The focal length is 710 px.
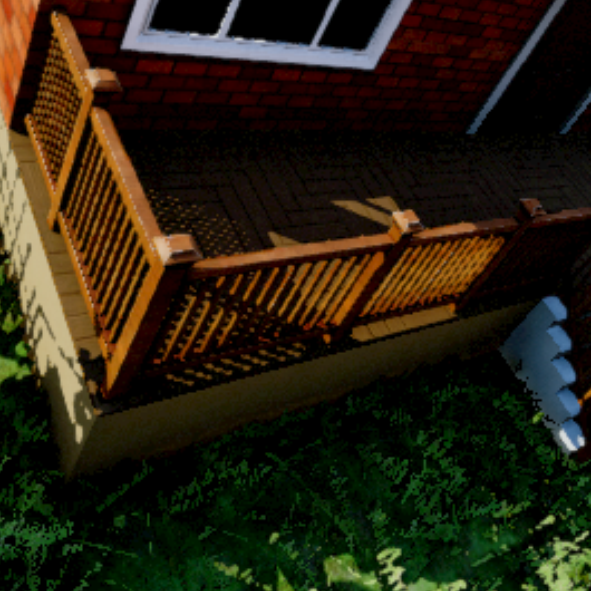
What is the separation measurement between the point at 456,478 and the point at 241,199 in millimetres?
2417

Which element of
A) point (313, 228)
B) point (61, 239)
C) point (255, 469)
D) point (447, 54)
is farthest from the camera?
point (447, 54)

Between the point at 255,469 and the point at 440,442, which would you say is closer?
the point at 255,469

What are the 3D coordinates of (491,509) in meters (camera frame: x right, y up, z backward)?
(1.41, -1.46, -5.25)

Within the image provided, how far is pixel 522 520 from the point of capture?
5.29 meters

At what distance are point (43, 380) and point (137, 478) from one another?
752mm

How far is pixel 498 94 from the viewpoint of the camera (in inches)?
258

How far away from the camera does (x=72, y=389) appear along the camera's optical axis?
4.09m

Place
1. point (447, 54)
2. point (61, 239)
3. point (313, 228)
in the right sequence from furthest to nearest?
point (447, 54) → point (313, 228) → point (61, 239)

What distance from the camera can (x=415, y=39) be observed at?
5.48m

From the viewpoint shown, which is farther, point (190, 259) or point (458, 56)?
point (458, 56)

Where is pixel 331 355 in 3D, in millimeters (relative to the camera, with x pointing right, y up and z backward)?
(248, -336, -4576)

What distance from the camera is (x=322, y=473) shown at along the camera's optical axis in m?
4.91

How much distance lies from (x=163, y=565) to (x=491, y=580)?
2.08 m

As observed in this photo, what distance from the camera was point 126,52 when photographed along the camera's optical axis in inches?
178

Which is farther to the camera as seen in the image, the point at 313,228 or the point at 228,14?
the point at 313,228

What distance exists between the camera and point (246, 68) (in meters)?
5.03

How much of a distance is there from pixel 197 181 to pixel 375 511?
7.93 feet

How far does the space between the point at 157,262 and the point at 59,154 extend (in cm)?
146

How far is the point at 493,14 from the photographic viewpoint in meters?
5.60

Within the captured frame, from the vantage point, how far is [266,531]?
15.0 feet

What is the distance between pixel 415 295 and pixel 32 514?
253cm

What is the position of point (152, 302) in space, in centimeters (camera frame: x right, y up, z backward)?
(-58, 0, -332)
